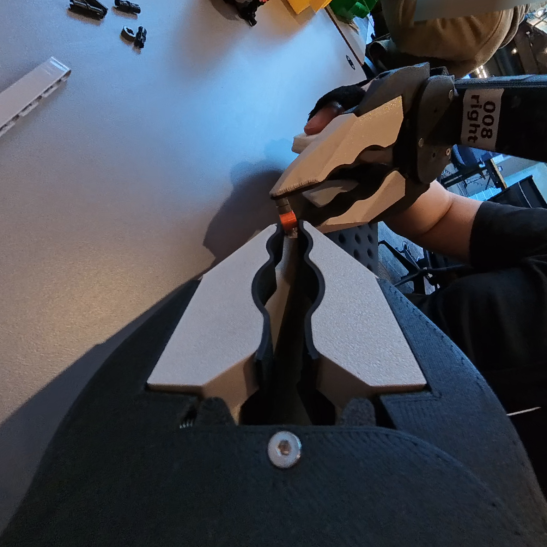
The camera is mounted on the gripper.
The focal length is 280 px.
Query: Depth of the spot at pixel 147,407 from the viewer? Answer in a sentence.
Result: The camera sees the spot at pixel 147,407 at a depth of 0.065 m.
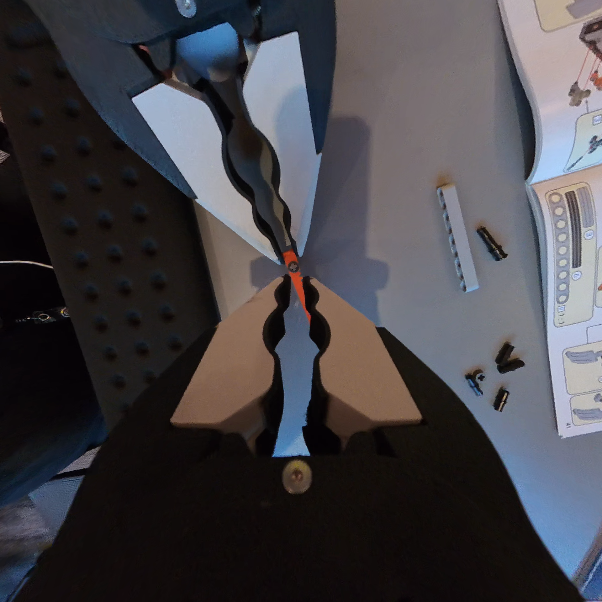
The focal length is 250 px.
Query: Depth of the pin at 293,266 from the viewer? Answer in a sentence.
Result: The camera sees the pin at 293,266 at a depth of 0.160 m.
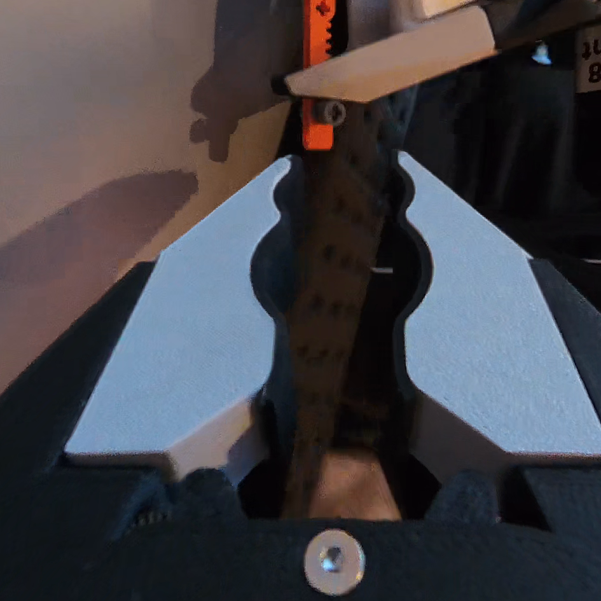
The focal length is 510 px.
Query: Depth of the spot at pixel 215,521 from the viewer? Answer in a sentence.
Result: The camera sees the spot at pixel 215,521 at a depth of 0.063 m.
